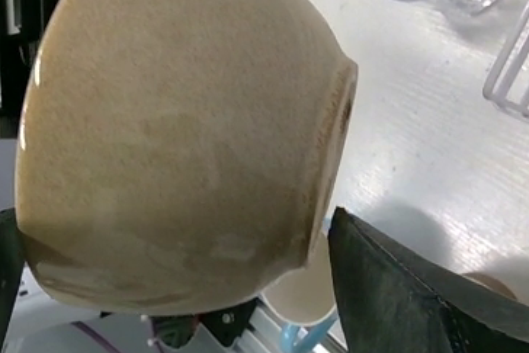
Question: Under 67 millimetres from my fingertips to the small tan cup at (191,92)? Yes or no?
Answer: Yes

